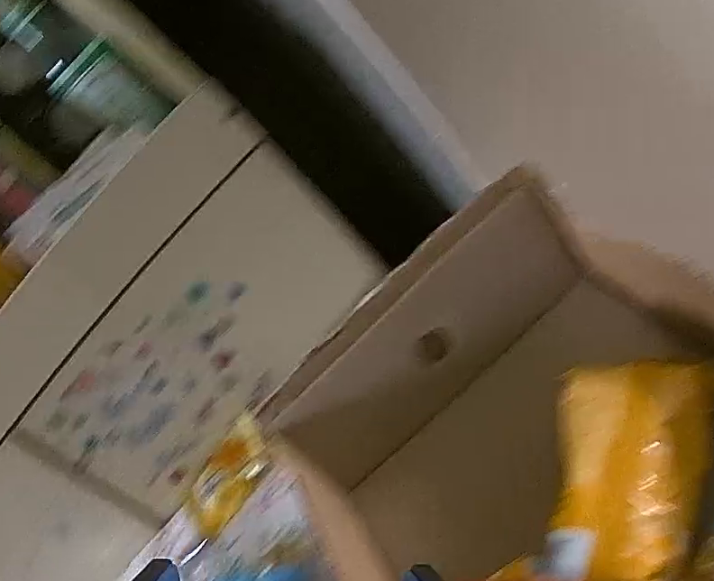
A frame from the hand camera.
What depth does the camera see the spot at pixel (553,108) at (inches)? Estimated at 16.6 inches.
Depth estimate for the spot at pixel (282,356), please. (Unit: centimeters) About 49.9 centimeters.
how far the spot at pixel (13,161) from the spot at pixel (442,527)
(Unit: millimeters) Roughly 384 millimeters in a straight line.
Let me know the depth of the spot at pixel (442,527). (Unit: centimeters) I'd say 31.3 centimeters.
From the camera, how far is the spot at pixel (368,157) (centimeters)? It's about 55.3 centimeters away.
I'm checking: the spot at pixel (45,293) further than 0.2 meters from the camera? yep
